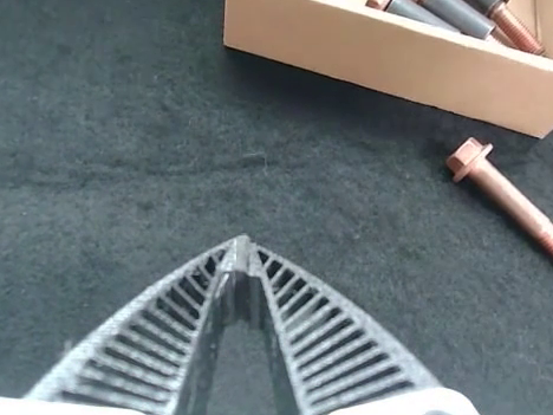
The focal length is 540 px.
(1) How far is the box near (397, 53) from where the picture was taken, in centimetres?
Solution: approximately 19.1 centimetres
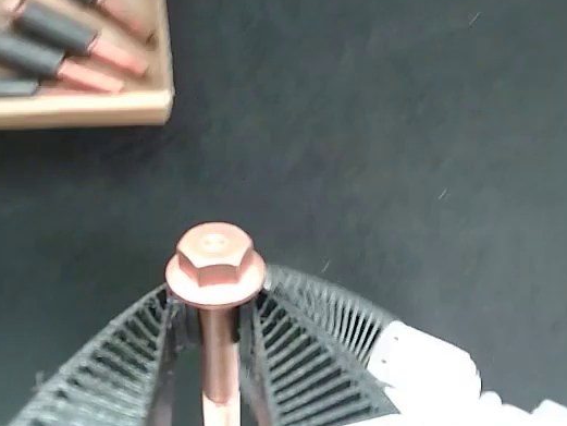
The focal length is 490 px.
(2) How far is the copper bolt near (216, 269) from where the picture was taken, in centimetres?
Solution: approximately 10.9 centimetres
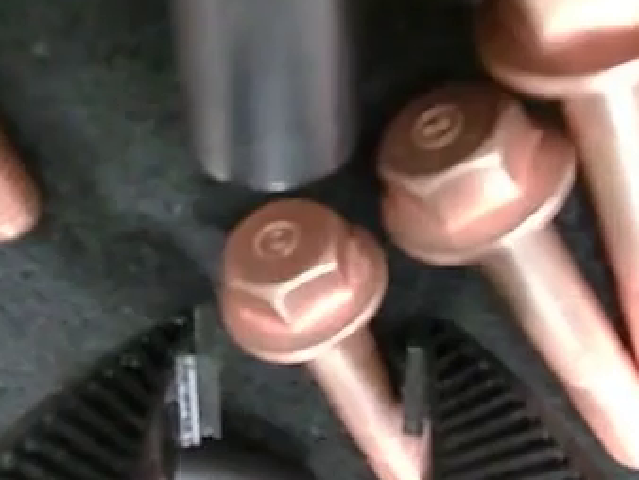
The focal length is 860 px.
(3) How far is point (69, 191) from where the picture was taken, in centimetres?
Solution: approximately 12.9 centimetres
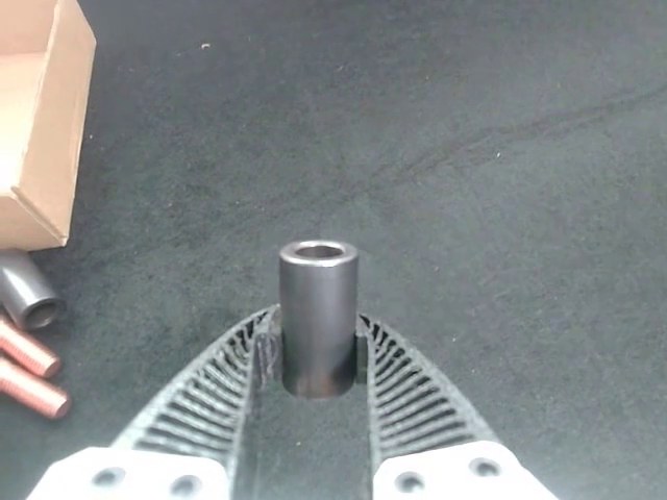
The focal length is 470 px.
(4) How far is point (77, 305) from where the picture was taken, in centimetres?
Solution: approximately 19.9 centimetres
